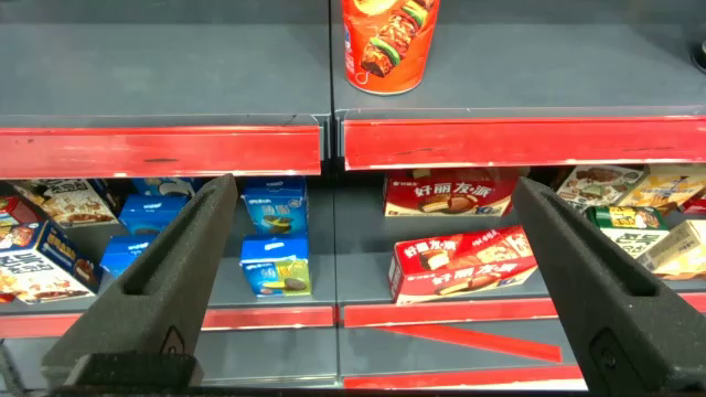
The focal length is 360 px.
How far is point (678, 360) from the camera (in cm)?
6.3
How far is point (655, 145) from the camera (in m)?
0.304
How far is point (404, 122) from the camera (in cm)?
28.4
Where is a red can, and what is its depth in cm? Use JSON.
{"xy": [388, 25], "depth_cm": 25.7}
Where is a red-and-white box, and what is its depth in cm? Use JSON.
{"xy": [455, 265], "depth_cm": 54.1}
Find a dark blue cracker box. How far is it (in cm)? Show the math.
Position in the image: (273, 194)
Opposite edges: (246, 205), (307, 205)
Apparent size = 307 - 246 = 61 px
Actual size: about 10.1 cm
Depth = focal length * actual size / apparent size = 360 * 10.1 / 61 = 59.6 cm
